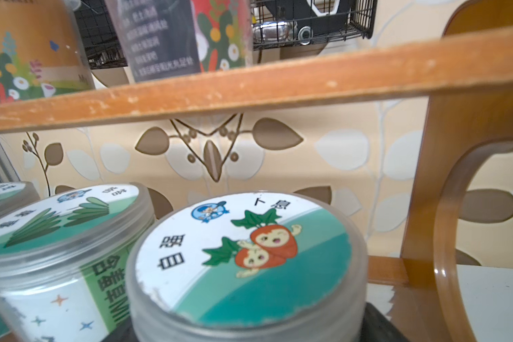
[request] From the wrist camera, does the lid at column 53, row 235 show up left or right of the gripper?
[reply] Left
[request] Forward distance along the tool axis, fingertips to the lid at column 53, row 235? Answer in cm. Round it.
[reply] About 2 cm
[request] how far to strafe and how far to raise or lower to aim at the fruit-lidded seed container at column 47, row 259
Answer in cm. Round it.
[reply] Left: 9 cm; up: 2 cm
